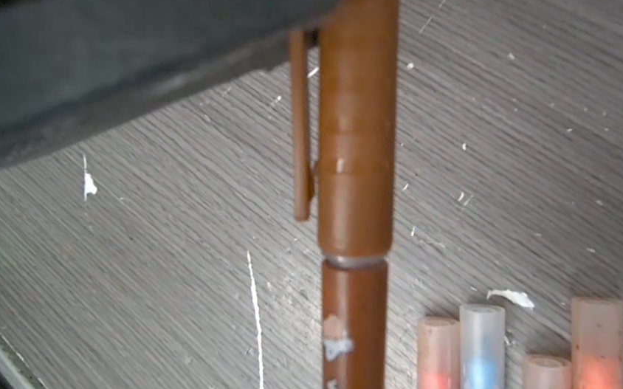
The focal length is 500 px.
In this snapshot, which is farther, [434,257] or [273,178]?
[273,178]

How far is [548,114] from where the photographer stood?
166 mm

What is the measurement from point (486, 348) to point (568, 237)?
0.149 feet

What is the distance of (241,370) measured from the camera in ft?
0.722

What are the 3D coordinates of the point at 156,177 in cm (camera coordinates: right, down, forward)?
(-7.2, -0.7, 24.1)

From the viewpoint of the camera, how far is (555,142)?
6.49 inches

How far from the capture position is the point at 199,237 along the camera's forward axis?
0.230 m

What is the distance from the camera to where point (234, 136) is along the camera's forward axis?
0.222m

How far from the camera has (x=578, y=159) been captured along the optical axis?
0.162m

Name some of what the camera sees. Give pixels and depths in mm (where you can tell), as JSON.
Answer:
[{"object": "cap", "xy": [356, 115]}, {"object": "brown pen", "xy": [354, 361], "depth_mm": 83}]

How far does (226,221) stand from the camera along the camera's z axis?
0.224 meters

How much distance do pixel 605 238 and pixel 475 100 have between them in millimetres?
63

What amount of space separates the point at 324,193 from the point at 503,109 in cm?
11.7

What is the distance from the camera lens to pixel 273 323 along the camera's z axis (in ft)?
0.699

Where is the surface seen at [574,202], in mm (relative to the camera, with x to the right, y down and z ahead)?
(90, 3, 162)

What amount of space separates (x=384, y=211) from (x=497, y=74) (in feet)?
0.384

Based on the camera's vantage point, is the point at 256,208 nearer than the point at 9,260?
Yes

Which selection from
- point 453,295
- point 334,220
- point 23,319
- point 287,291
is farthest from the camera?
point 23,319
